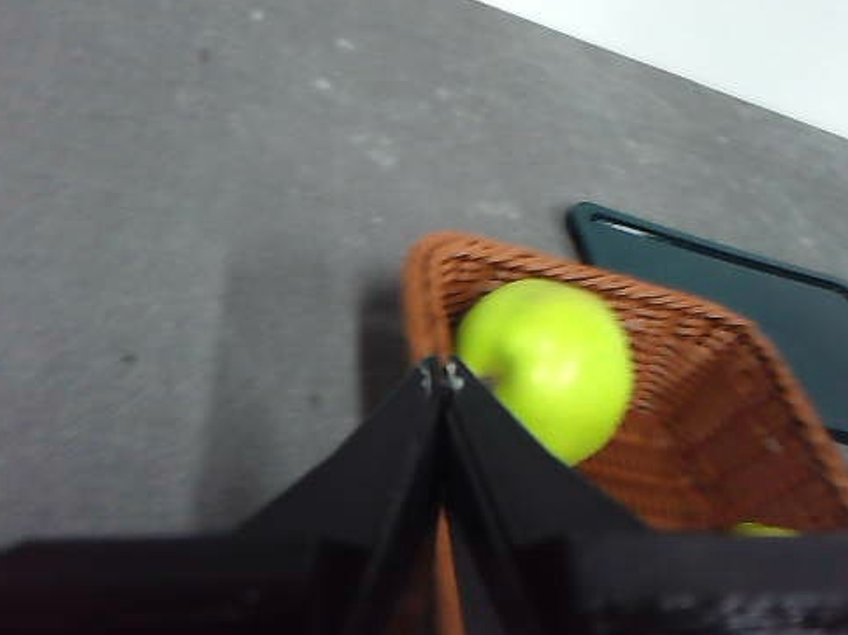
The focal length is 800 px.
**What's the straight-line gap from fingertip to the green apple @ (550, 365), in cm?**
about 16.3 cm

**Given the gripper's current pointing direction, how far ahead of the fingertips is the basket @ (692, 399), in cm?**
about 23.0 cm

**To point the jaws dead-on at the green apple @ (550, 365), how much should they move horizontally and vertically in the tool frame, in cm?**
right: 3.7 cm, down: 7.4 cm

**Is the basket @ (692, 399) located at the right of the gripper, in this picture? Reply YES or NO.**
YES

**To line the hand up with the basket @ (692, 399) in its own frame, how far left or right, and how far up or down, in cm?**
right: 12.1 cm, down: 14.6 cm

